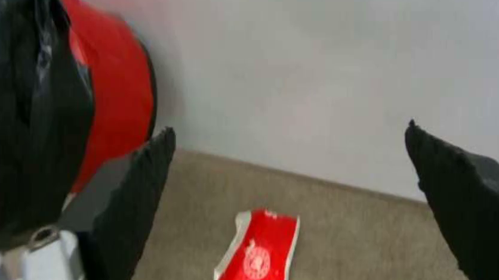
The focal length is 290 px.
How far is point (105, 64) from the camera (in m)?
0.32
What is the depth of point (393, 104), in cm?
37.7
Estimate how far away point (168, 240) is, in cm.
48.6
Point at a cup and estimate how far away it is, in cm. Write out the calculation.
Pixel: (255, 270)
Edge pixels: (218, 262), (289, 277)
Size in the image = √((289 − 218)² + (277 − 262)²) = 73 px
Real size ≈ 10.3 cm
Distance from the camera = focal length × real size ÷ size in the image = 290 × 10.3 ÷ 73 = 40.9 cm
